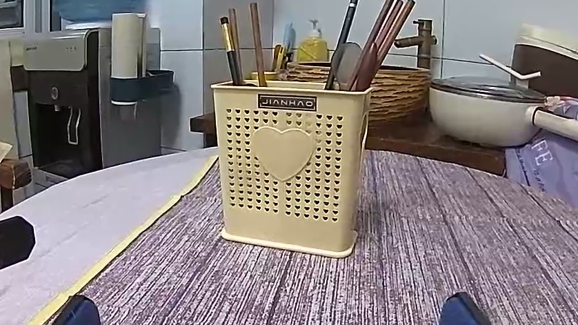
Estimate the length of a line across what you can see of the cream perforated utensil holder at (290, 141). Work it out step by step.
Actual size ~ 13.2 cm
Edges: (219, 160), (360, 173)
Size in the image = sqrt((360 - 219)**2 + (173 - 160)**2) = 142 px
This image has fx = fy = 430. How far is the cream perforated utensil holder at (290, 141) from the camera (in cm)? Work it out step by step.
Distance = focal length * actual size / size in the image = 430 * 13.2 / 142 = 40.0 cm
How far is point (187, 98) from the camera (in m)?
1.198
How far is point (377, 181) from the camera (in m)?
0.609
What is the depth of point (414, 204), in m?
0.517
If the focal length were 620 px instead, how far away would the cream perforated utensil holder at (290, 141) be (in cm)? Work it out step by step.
Distance = focal length * actual size / size in the image = 620 * 13.2 / 142 = 57.6 cm
